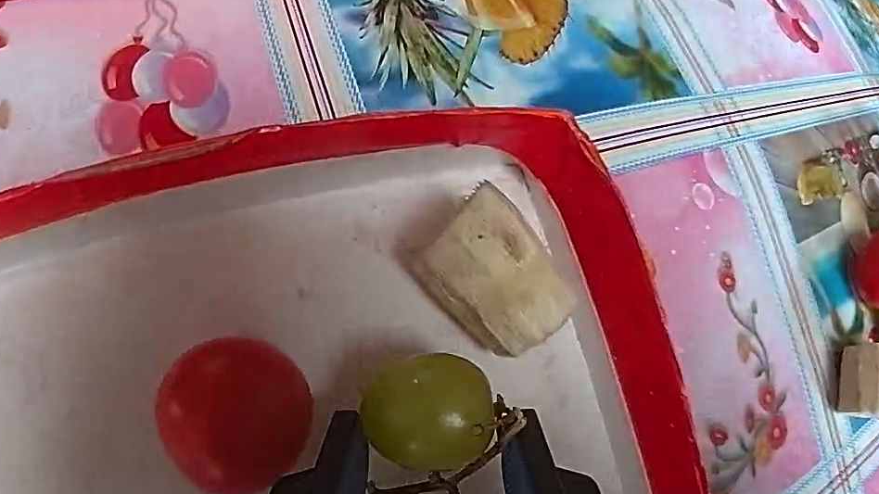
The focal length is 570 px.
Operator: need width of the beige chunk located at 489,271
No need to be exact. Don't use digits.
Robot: Four centimetres.
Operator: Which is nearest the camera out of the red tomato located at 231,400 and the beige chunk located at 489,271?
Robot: The red tomato.
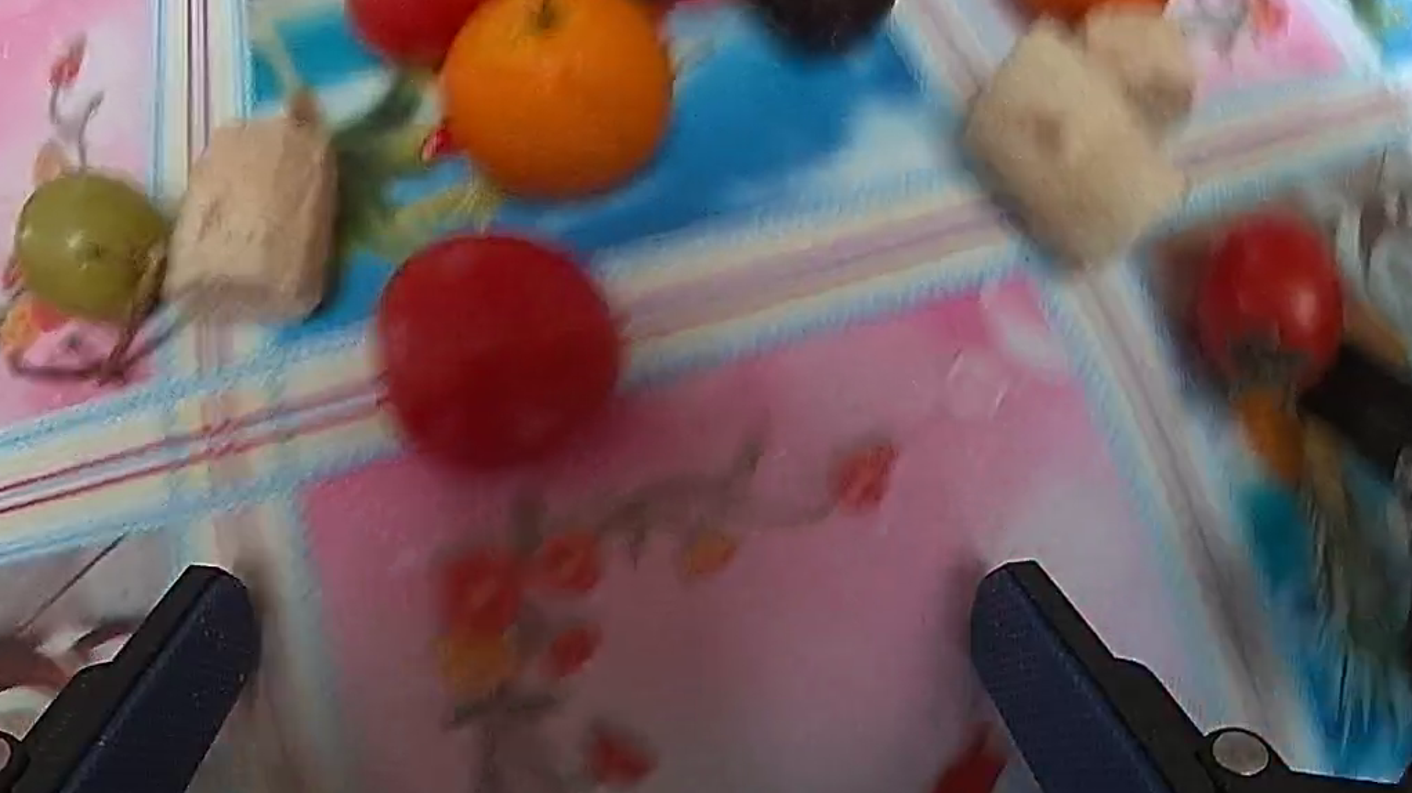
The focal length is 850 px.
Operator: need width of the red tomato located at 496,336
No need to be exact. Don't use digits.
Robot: Three centimetres.
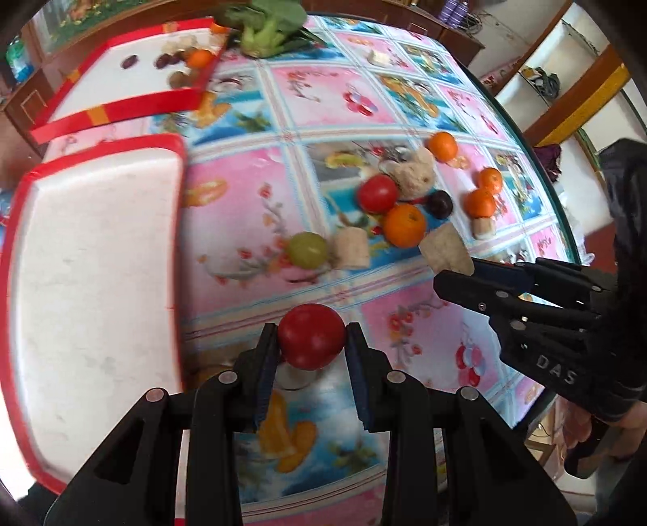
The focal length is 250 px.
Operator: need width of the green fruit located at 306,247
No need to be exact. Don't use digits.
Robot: Three centimetres.
